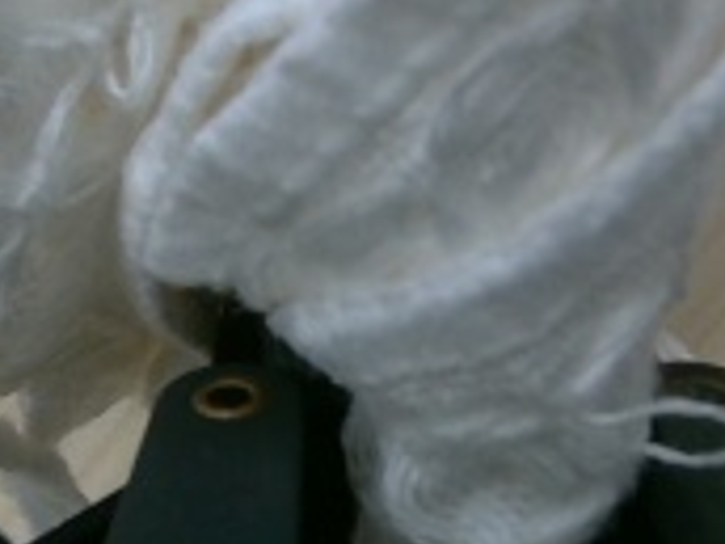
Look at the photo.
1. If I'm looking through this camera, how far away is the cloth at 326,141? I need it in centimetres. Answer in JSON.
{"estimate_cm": 6}
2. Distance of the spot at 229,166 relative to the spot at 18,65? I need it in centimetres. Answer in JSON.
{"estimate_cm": 2}
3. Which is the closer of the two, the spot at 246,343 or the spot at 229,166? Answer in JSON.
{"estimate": "spot at 229,166"}
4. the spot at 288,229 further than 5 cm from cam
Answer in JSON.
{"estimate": true}
